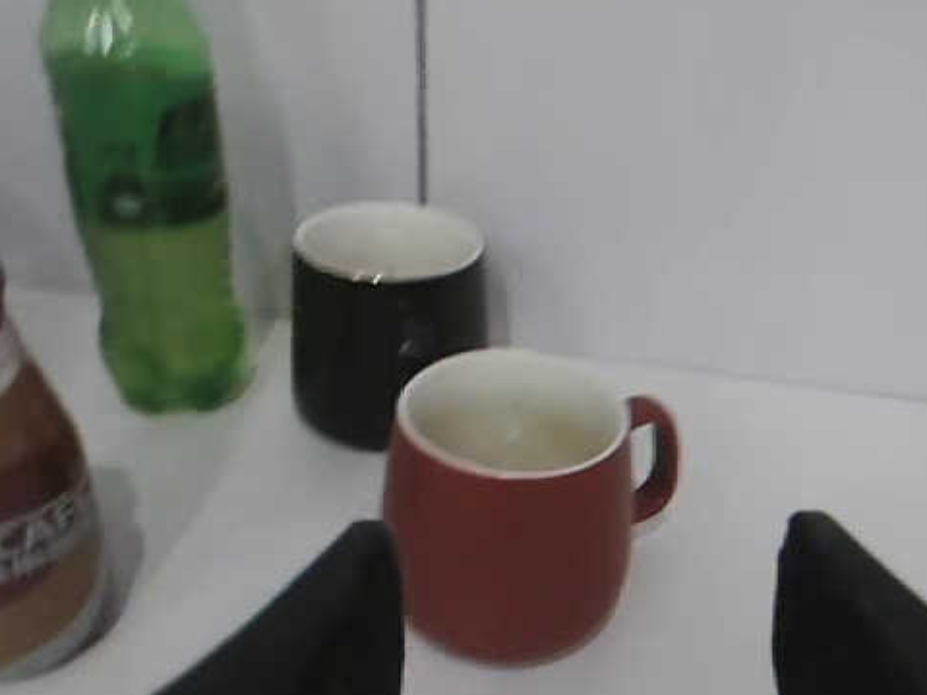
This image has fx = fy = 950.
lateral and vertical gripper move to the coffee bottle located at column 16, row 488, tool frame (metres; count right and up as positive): -0.166, -0.067
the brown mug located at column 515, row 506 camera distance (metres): 0.303
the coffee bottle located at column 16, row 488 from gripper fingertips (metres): 0.232
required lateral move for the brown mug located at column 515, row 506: left
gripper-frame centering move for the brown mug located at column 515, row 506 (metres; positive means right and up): -0.023, -0.085
